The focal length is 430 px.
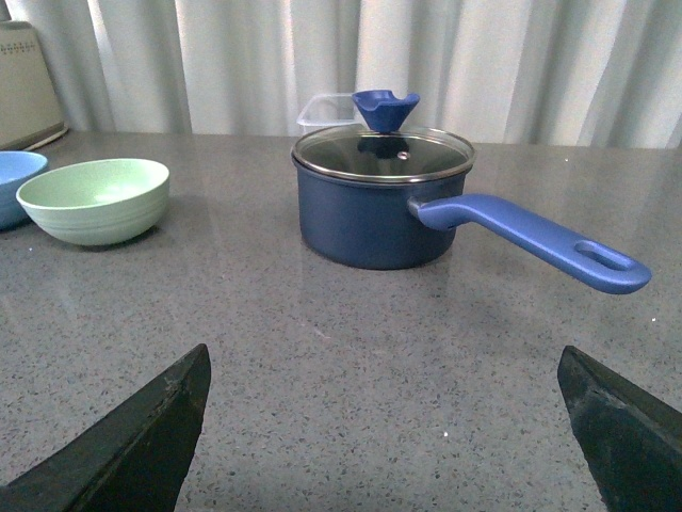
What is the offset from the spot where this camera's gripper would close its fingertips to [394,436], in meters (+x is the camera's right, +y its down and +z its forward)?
(0.022, 0.076, 0.136)

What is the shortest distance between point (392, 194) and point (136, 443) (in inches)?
11.61

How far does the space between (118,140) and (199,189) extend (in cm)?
33.4

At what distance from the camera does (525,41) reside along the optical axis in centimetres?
67.4

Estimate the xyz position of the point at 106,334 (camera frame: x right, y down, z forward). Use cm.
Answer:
(-17.4, 5.4, 31.1)

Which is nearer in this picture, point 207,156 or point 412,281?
point 412,281

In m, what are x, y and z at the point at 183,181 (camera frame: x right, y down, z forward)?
(-0.217, -0.109, 0.583)

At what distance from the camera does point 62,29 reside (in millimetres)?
742

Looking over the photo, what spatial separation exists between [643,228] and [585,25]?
0.40 m

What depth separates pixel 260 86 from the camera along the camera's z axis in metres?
0.78

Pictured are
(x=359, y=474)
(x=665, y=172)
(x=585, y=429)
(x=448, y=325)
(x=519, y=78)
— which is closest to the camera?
(x=585, y=429)

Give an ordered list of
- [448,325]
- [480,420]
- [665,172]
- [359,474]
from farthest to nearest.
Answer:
[665,172] → [448,325] → [480,420] → [359,474]

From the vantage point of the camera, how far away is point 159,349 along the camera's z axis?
0.30 metres

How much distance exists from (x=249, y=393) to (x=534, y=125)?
28.39 inches

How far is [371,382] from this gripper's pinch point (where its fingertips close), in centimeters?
18.0

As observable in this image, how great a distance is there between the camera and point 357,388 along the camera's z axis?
0.876ft

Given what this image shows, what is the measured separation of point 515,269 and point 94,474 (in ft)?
1.26

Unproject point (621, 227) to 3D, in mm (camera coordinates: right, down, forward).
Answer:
(313, -37, 469)

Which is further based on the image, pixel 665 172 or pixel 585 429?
pixel 665 172

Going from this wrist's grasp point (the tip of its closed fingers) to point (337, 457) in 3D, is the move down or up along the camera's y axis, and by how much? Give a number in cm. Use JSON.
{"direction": "down", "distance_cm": 8.2}

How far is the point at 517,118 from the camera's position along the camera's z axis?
747mm

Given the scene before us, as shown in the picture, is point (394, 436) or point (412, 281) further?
point (412, 281)

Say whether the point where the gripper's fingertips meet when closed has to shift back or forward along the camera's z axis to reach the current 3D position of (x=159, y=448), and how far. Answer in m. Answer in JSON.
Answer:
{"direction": "back", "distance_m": 0.024}

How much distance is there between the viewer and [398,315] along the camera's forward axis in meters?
0.33

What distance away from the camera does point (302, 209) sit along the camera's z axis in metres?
0.41

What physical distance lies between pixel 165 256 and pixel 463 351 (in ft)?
0.94

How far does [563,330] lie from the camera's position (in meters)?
0.32
